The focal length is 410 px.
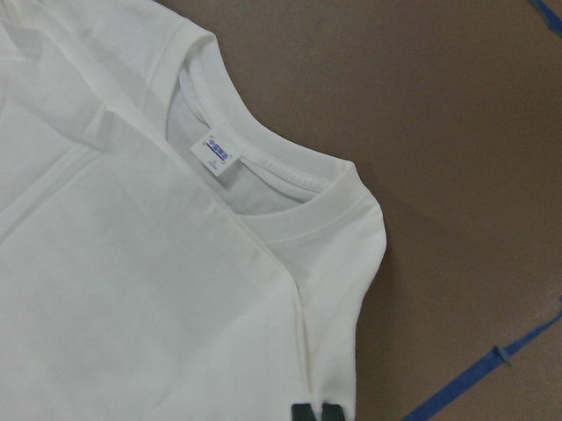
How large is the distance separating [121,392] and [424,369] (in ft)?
0.733

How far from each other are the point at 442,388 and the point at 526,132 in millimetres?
181

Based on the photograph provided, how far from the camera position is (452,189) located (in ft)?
0.910

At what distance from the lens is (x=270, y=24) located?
0.307 metres

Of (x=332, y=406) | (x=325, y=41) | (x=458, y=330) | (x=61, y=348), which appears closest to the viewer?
(x=332, y=406)

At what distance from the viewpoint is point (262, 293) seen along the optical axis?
0.911ft

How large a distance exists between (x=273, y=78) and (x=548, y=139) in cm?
19.3

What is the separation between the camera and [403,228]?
0.282m

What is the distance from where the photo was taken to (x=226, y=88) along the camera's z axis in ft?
1.008

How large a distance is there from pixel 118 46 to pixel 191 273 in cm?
19.1

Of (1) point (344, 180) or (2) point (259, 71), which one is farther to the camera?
(2) point (259, 71)

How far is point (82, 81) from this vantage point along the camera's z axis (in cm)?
33.0

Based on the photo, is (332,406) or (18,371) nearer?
(332,406)

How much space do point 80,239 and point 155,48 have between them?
164 millimetres

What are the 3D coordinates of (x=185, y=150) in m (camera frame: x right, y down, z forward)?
(-0.074, -0.045, 0.312)

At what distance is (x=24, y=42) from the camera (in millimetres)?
342

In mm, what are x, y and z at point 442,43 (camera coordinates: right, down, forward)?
(112, -116, 283)

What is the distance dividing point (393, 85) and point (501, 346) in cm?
19.1

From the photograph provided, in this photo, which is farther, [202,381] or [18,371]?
[18,371]

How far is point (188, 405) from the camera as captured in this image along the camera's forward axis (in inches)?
10.96

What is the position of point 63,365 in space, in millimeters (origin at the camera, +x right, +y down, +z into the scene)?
(-172, 123, 319)

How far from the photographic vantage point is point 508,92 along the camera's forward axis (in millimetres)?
274

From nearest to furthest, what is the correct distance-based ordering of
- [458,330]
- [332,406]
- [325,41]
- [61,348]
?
[332,406]
[458,330]
[325,41]
[61,348]
